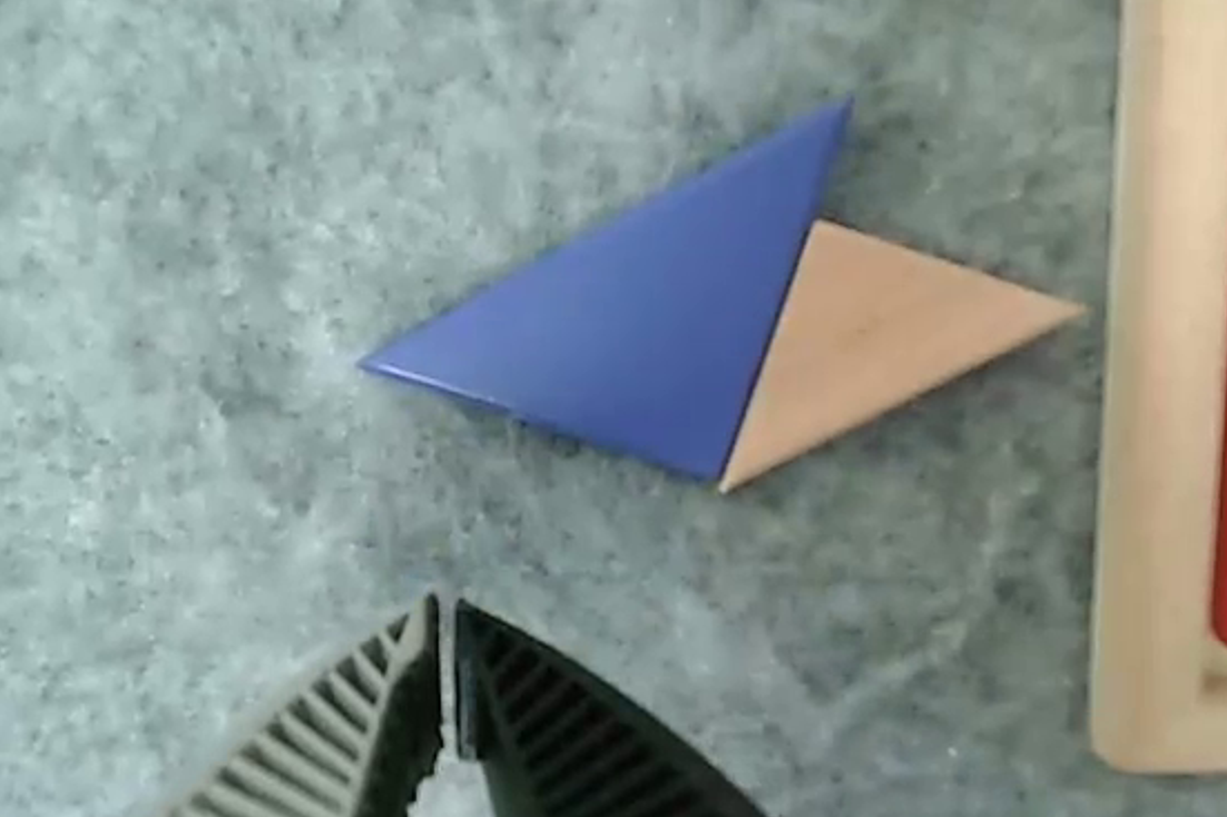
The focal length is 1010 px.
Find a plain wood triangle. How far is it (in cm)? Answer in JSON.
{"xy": [871, 335], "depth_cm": 11.1}
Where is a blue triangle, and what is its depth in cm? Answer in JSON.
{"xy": [637, 312], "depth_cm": 11.2}
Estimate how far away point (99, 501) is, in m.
0.125
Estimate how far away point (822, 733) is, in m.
0.129
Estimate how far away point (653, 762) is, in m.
0.096
